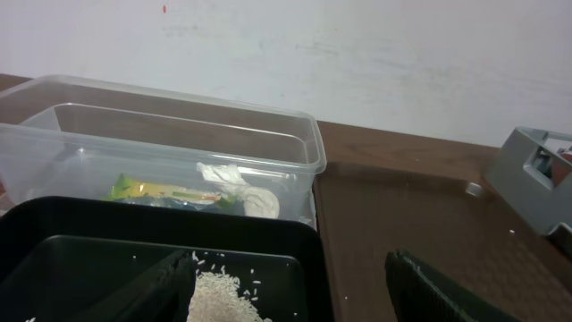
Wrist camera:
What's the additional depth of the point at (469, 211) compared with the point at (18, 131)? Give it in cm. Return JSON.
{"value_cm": 18.6}
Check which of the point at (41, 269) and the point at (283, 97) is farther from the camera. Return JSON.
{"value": "point at (283, 97)"}
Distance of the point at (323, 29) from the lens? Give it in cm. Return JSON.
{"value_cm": 52.6}
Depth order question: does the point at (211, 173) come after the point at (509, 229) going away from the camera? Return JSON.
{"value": false}
